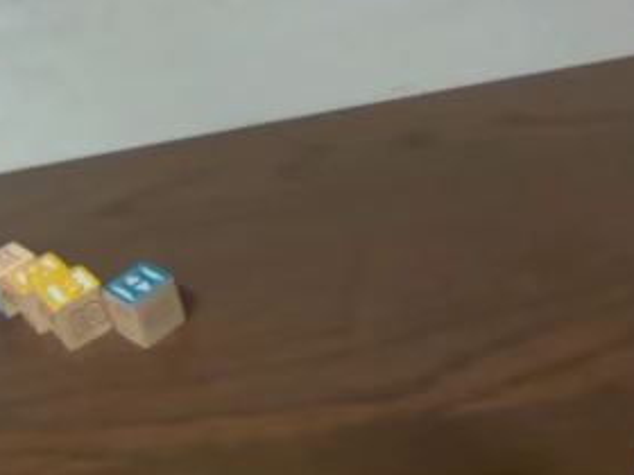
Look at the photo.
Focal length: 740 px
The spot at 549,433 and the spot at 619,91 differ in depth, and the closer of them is the spot at 549,433.
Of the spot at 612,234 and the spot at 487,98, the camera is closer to the spot at 612,234.
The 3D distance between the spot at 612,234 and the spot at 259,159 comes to 0.26 meters.
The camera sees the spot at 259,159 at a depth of 0.56 meters.
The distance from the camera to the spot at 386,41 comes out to 0.58 meters.
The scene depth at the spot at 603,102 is 0.55 meters.
